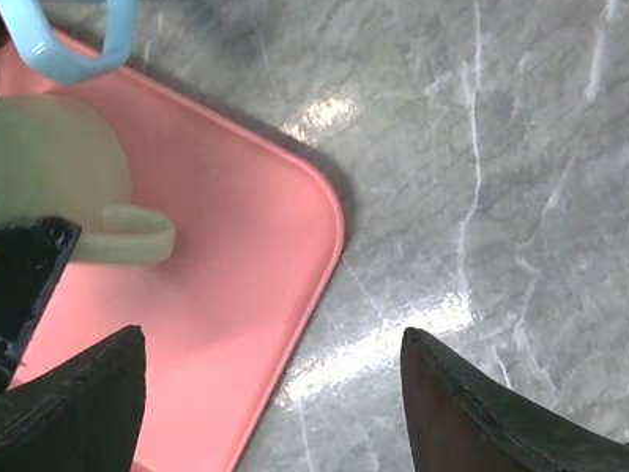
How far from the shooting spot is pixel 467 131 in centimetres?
26.1

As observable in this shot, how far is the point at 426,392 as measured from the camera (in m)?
0.119

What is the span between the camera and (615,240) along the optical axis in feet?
0.826

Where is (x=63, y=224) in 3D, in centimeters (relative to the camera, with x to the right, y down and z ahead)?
(-10.1, -0.4, 24.6)

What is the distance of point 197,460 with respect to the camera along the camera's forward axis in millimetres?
346

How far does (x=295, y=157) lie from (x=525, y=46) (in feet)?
0.339

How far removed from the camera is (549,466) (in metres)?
0.068

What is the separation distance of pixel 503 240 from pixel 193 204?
5.83 inches

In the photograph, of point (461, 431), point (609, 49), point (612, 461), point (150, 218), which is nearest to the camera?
point (612, 461)

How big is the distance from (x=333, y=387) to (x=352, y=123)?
130 millimetres

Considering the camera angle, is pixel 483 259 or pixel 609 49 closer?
pixel 609 49

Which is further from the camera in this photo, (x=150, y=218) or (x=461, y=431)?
(x=150, y=218)

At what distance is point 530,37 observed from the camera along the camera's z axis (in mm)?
246

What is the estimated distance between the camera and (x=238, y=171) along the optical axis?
0.296m

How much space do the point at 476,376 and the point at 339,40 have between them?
0.194 metres

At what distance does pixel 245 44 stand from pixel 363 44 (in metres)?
0.055

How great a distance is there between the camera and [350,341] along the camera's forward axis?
300 millimetres

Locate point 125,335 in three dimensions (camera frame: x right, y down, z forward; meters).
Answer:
(-0.041, 0.022, 0.134)

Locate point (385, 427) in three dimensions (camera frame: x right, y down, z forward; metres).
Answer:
(0.035, 0.095, 0.305)

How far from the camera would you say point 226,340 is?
1.051 feet

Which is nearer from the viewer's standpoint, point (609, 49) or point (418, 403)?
point (418, 403)

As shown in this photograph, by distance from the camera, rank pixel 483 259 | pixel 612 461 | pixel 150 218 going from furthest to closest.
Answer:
pixel 150 218, pixel 483 259, pixel 612 461

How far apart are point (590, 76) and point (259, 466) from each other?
250 mm
